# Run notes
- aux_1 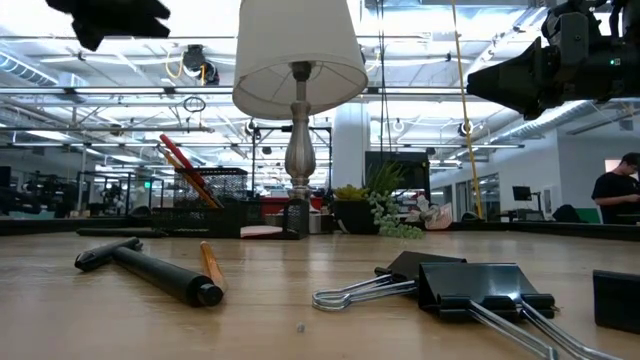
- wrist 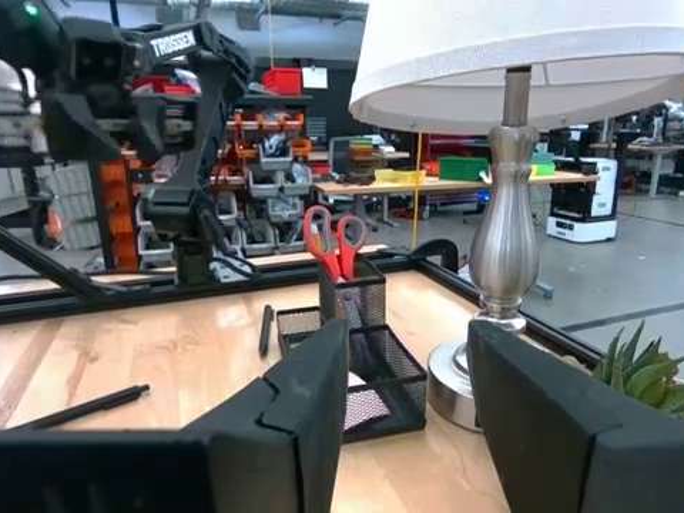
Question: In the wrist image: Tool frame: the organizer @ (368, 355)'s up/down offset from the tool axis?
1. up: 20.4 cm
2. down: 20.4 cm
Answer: 2.

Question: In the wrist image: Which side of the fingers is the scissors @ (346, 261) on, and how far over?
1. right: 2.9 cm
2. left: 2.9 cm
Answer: 2.

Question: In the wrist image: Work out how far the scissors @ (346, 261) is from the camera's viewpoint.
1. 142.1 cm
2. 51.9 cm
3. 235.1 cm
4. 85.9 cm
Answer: 2.

